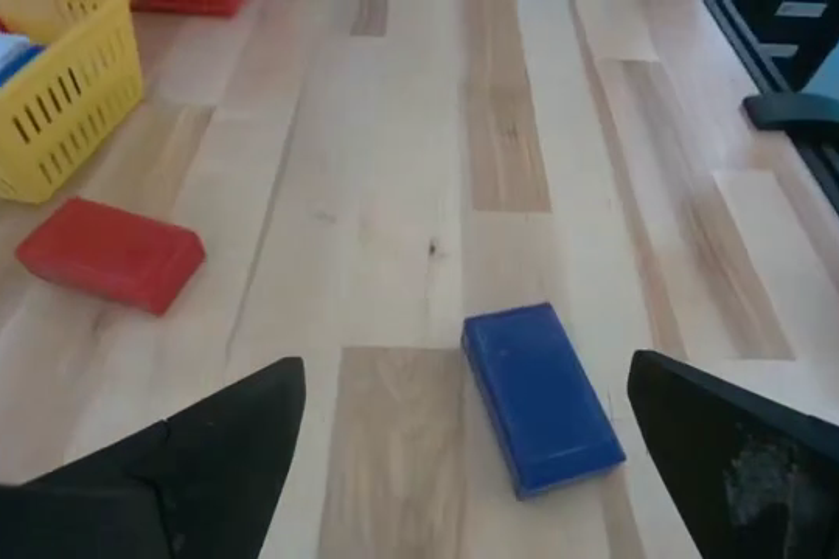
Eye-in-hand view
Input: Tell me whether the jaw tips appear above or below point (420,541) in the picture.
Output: Above
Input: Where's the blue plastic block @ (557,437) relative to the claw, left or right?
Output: Right
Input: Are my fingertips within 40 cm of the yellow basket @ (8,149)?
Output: Yep
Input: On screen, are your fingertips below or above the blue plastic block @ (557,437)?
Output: Above
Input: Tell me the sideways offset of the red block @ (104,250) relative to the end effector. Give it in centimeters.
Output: 13.8 cm left
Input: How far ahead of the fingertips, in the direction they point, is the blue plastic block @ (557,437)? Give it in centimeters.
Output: 3.7 cm
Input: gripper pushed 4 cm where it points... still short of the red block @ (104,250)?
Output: Yep
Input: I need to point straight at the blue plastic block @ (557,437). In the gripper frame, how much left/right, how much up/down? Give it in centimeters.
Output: 3.1 cm right, 4.5 cm down
